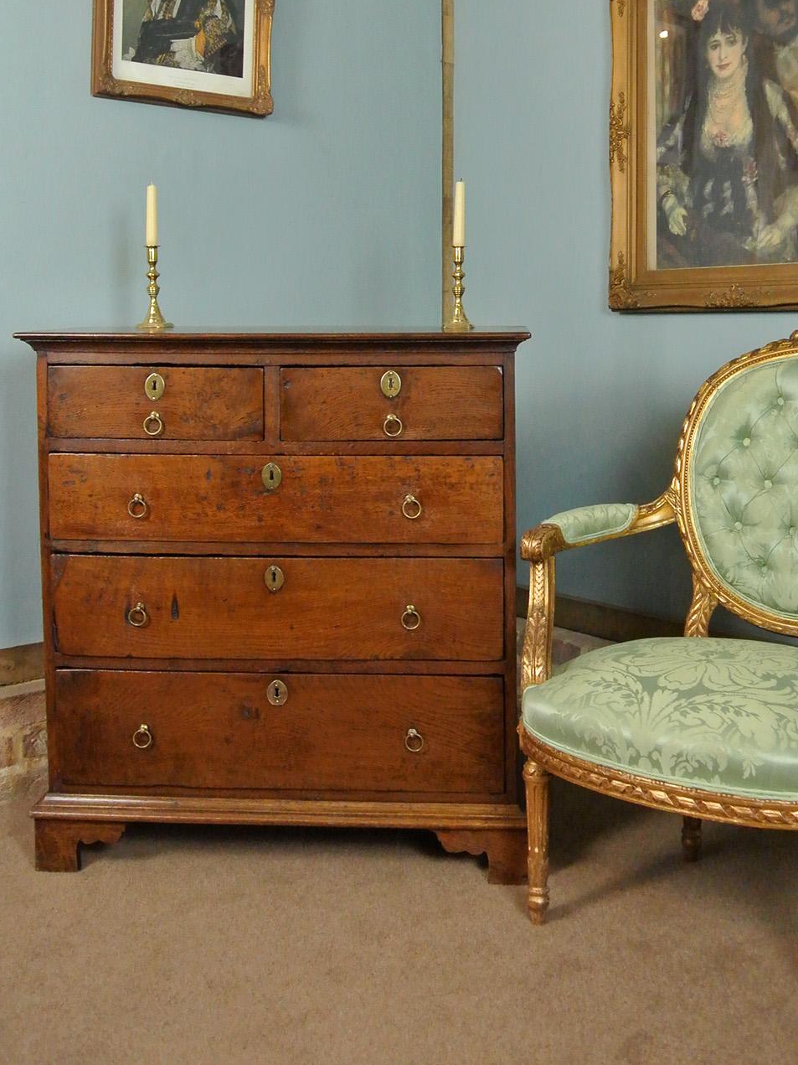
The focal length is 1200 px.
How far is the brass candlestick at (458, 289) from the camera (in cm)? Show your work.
Endpoints: (459, 246), (458, 332)
Physical size ≈ 23.6 cm
Apparent size = √((459 − 458)² + (332 − 246)²) = 86 px
Distance = focal length × physical size / apparent size = 1200 × 23.6 / 86 = 329.3 cm
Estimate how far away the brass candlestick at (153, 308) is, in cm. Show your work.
Endpoints: (147, 246), (162, 331)
Physical size ≈ 24.2 cm
Apparent size = √((162 − 147)² + (331 − 246)²) = 86 px
Distance = focal length × physical size / apparent size = 1200 × 24.2 / 86 = 337.7 cm
